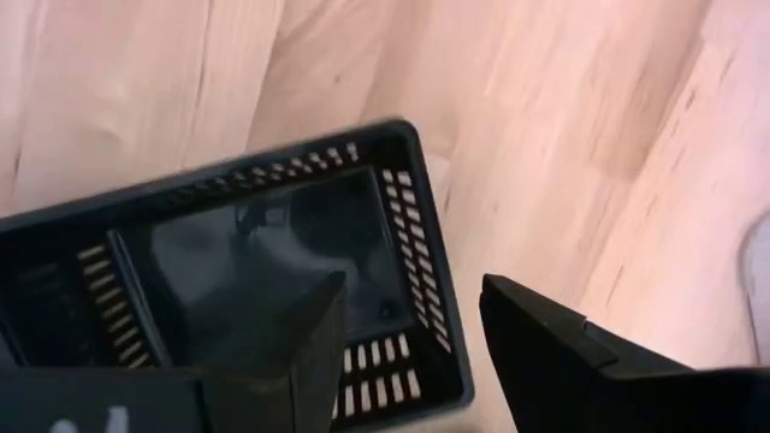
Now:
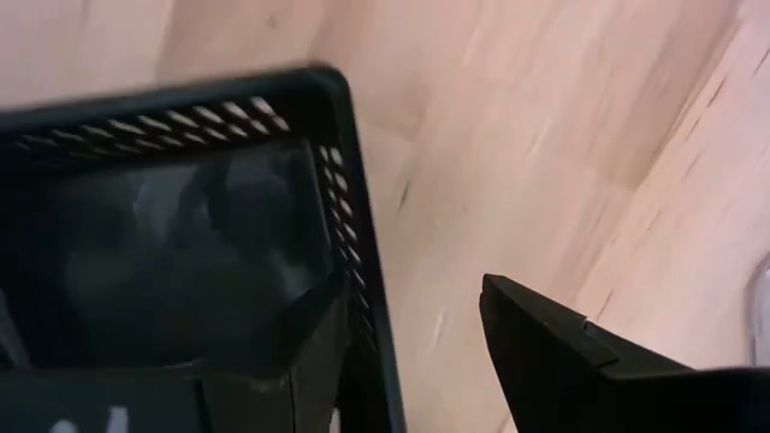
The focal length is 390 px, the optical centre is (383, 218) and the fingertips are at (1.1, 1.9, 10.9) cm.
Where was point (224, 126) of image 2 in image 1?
[317, 163]
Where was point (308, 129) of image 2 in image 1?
[376, 159]
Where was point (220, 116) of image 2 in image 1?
[320, 157]
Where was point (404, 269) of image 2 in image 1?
[451, 260]
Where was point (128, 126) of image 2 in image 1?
[258, 171]
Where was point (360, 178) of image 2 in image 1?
[428, 192]
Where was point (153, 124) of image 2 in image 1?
[271, 167]
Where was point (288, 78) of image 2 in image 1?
[377, 130]
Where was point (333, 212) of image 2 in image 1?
[396, 219]
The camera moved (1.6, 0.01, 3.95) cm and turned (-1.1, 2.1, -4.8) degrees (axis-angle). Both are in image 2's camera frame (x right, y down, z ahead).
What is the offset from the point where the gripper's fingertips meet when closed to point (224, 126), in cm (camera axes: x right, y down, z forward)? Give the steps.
Same point in image 1: (317, 163)
Lens distortion: small
With the camera's turn undone = (317, 163) rotated by (1.1, -2.1, 4.8) degrees = (307, 149)
Shift in x = 307 - 224 = 83 px
Pixels from centre = 307 - 383 = -76 px
Depth = (focal length · move right - pixels from centre · move ahead) / shift = (390 · 1.6 - (-76) · 3.95) / 83 = (624 - (-300.2)) / 83 = 924.2 / 83 = 11.1 cm
Right of the camera = (x - centre x) · depth / focal length = (224 - 383) · 11.1 / 390 = -4.5 cm
Down from the camera = (y - centre y) · depth / focal length = (126 - 218) · 11.1 / 390 = -2.6 cm
Offset = (right, down, depth) - fingertips = (-4.5, -2.6, 11.1) - (1.1, 1.9, 10.9) = (-5.6, -4.5, 0.2) cm
If I closed now, would that point be between the fingertips? no
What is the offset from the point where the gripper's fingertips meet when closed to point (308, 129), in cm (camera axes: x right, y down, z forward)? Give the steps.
Same point in image 1: (376, 159)
Lens distortion: small
With the camera's turn undone = (376, 159) rotated by (1.1, -2.1, 4.8) degrees = (367, 150)
Shift in x = 367 - 308 = 59 px
Pixels from centre = 367 - 383 = -16 px
Depth = (focal length · move right - pixels from centre · move ahead) / shift = (390 · 1.6 - (-16) · 3.95) / 59 = (624 - (-63.2)) / 59 = 687.2 / 59 = 11.6 cm
Right of the camera = (x - centre x) · depth / focal length = (308 - 383) · 11.6 / 390 = -2.2 cm
Down from the camera = (y - centre y) · depth / focal length = (129 - 218) · 11.6 / 390 = -2.6 cm
Offset = (right, down, depth) - fingertips = (-2.2, -2.6, 11.6) - (1.1, 1.9, 10.9) = (-3.3, -4.5, 0.7) cm
If I closed now, would that point be between the fingertips? no
